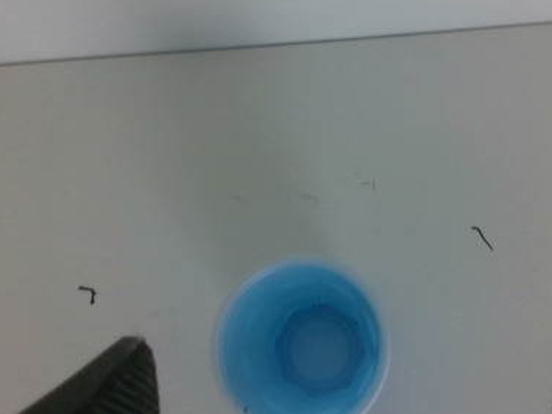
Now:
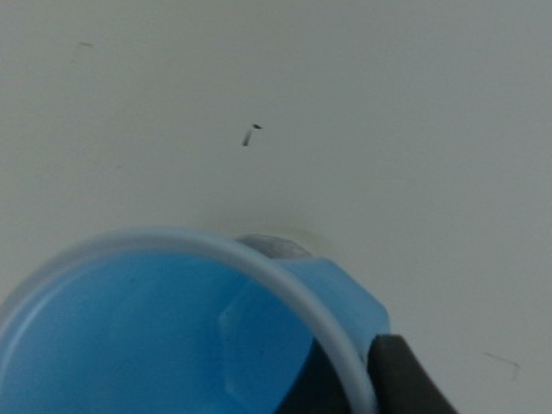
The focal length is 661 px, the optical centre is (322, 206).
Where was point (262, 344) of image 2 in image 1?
out of view
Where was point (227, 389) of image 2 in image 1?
out of view
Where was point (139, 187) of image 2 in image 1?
out of view
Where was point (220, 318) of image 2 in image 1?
out of view
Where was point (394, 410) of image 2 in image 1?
on the gripper
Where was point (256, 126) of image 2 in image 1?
out of view
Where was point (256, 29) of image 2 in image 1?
out of view
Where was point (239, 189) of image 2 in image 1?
out of view
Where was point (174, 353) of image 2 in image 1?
out of view
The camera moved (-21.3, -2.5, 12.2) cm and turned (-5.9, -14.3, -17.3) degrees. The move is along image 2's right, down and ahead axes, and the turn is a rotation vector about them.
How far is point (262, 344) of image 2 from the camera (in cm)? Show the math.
In image 1: out of view, so can't triangulate
Depth ≈ 17.8 cm
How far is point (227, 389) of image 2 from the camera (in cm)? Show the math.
In image 1: out of view, so can't triangulate
Depth ≈ 17.6 cm
